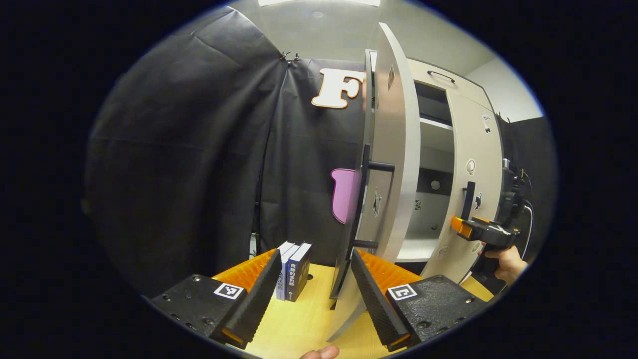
### Need the closer of pixel (285, 278) and the cabinet @ (434, 150) to the camera. Format: JSON
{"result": "pixel (285, 278)"}

### Is pixel (399, 280) or is pixel (350, 134) the farther one from the camera? Format: JSON
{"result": "pixel (350, 134)"}

### How far off is pixel (223, 207) from whoever took this picture, in mm? Format: JSON
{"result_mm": 538}

### For this image, determine the depth of pixel (307, 127). (in mm) Format: JSON
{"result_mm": 727}

### Could you tell me how far apart the cabinet @ (434, 150) and pixel (345, 156) really are, in mm? Format: JSON
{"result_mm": 437}

### Depth reading at pixel (345, 156), in mm? Format: JSON
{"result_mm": 718}

### what depth is pixel (230, 164) at
(in mm) Format: JSON
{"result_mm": 525}

